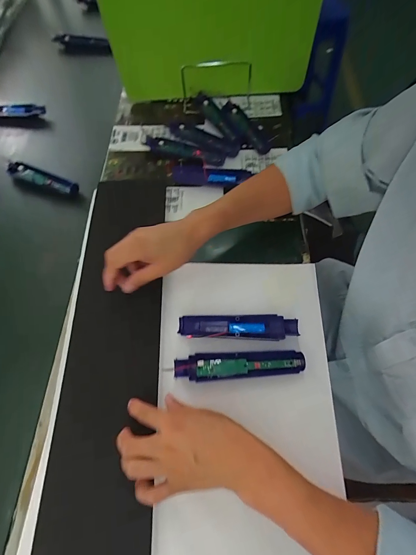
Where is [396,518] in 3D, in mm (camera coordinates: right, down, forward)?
(176, 225, 277)

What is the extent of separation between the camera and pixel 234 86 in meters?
0.666

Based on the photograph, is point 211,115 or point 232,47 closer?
point 232,47

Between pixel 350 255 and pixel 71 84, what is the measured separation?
1195mm

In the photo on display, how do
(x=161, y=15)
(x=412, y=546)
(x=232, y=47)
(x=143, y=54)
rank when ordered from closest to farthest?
1. (x=412, y=546)
2. (x=161, y=15)
3. (x=143, y=54)
4. (x=232, y=47)

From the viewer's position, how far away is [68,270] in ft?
1.757

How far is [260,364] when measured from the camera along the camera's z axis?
40.3 cm

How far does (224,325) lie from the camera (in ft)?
1.408

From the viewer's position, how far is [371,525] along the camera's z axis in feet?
0.879

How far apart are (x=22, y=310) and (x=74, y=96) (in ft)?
2.971

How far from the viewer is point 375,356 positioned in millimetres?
385

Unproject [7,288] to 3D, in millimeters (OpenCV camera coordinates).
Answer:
(-353, 20, 519)

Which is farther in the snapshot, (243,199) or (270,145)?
(270,145)

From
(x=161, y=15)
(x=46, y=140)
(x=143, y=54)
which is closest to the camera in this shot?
(x=161, y=15)

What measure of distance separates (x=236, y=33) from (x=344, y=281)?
470 mm

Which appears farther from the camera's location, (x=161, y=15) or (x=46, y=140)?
(x=46, y=140)

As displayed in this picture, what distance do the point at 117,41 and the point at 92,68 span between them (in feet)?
2.184

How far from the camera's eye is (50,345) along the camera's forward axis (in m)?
0.588

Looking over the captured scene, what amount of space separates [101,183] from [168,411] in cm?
43.1

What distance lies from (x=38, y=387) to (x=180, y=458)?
1.375ft

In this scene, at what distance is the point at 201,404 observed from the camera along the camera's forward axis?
0.407 metres

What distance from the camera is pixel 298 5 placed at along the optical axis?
49.5cm

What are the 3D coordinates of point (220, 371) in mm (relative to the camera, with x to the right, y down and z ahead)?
(17, 128, 401)
